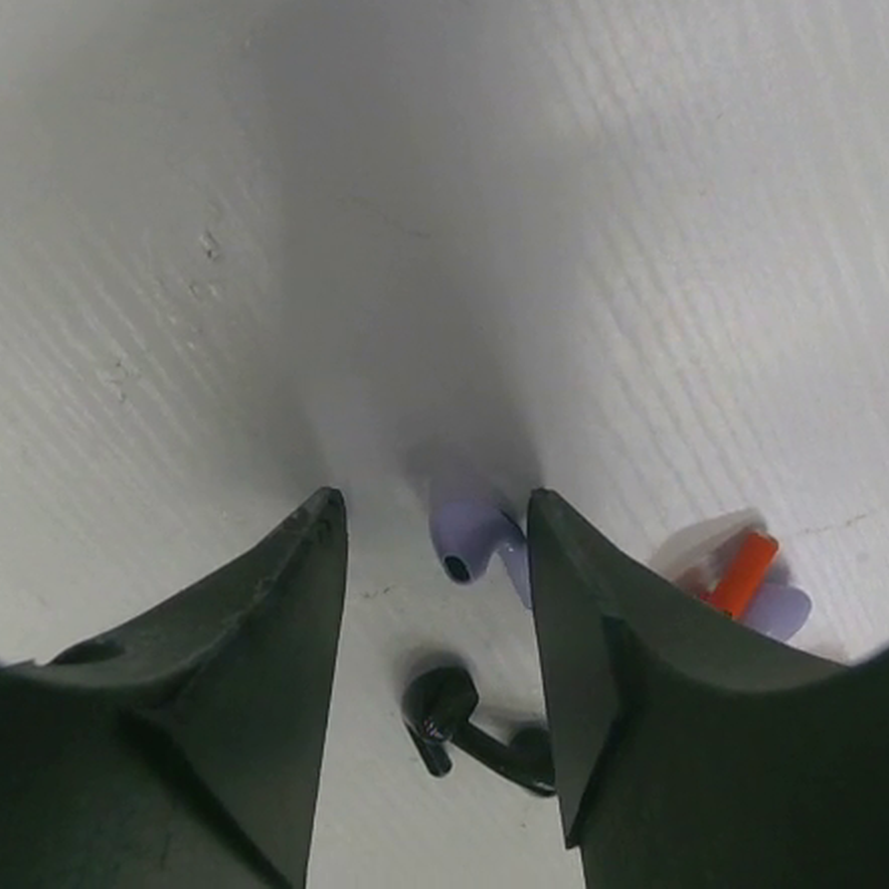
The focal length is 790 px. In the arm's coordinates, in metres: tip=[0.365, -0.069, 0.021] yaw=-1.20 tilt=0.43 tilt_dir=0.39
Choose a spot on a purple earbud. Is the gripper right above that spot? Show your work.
Purple earbud: pixel (471, 531)
Where the gripper would land: (438, 496)
Gap right in the image ≈ 0.006 m
Gap up in the image ≈ -0.006 m
Image right, in the arm's axes = (cos(yaw), sin(yaw)) = (cos(-1.20), sin(-1.20)) = (0.362, -0.932)
Image up, in the arm's axes = (-sin(yaw), cos(yaw)) = (0.932, 0.362)
Move = gap right × image right + gap up × image up = 0.006 × (0.362, -0.932) + (-0.006) × (0.932, 0.362) = (-0.003, -0.008) m
Goal = tip + move = (0.365, -0.069) + (-0.003, -0.008) = (0.362, -0.077) m
Length of the move = √((-0.003)² + (-0.008)²) = 0.009 m
Lined up (within 0.02 m)? 0.009 < 0.02, so yes
